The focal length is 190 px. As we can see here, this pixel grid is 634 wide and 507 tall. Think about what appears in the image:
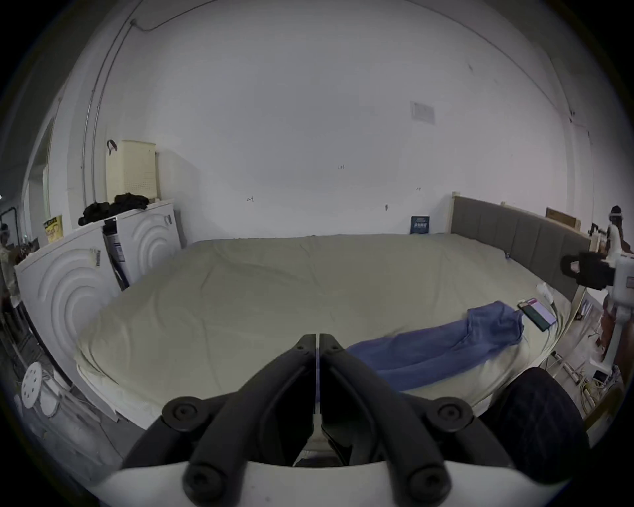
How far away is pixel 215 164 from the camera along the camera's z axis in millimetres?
1140

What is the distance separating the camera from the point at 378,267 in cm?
76.1

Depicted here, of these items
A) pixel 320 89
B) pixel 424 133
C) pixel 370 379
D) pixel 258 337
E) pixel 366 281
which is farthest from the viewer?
pixel 424 133

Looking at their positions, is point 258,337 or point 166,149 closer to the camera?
point 258,337

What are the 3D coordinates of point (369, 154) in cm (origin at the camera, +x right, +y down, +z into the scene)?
(36.7, -69.8, 117.1)

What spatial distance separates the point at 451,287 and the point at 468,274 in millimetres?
178

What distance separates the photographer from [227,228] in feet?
4.318

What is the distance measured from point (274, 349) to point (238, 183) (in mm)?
1186

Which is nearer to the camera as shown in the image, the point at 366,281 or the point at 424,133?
the point at 366,281

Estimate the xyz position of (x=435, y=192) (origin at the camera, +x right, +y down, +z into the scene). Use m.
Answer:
(0.951, -0.500, 1.271)

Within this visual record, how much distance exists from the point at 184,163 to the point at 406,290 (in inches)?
65.14

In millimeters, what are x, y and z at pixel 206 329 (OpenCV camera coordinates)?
(-302, 207, 431)

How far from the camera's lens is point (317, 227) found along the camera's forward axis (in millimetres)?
1344

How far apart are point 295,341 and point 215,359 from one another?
0.643ft

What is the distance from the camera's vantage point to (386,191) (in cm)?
127.1

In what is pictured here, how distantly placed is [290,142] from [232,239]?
32.55 inches

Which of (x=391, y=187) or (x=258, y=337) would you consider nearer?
(x=258, y=337)

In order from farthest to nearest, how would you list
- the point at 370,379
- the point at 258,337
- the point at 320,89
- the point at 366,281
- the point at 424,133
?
the point at 424,133 > the point at 320,89 > the point at 366,281 > the point at 258,337 > the point at 370,379

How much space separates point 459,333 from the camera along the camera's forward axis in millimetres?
365

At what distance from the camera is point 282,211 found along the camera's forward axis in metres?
1.294

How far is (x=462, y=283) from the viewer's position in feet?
1.949

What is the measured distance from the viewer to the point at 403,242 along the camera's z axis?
108.6cm

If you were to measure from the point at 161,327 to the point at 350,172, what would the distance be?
132.9cm
